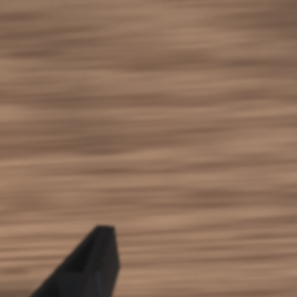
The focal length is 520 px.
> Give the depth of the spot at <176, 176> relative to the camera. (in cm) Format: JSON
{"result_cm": 17.3}
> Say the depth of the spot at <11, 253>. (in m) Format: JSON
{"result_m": 0.201}
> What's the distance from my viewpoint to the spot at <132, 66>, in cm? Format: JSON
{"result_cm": 15.7}
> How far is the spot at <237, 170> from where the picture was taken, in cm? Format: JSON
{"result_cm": 16.7}
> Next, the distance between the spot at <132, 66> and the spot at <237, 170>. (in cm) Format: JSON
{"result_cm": 4.7}
